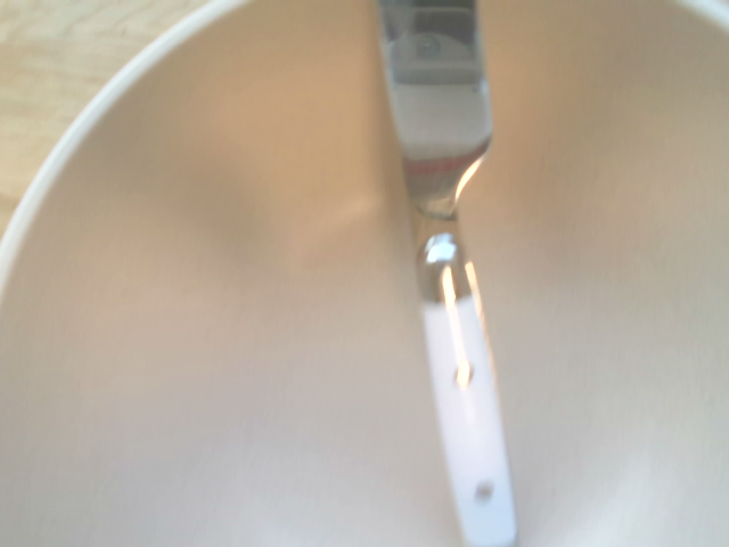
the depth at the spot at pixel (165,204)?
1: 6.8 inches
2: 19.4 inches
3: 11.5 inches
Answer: 1
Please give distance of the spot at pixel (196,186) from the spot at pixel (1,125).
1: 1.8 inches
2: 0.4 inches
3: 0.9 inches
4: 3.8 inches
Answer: 4
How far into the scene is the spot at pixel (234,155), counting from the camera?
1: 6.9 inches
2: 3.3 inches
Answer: 1
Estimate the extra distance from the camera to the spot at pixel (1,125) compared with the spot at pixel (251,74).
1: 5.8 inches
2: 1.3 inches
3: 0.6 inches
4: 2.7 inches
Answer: 4
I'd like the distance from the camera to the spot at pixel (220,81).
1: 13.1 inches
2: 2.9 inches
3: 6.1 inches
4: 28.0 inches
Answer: 3
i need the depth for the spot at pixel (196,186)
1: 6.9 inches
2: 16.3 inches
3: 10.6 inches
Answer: 1
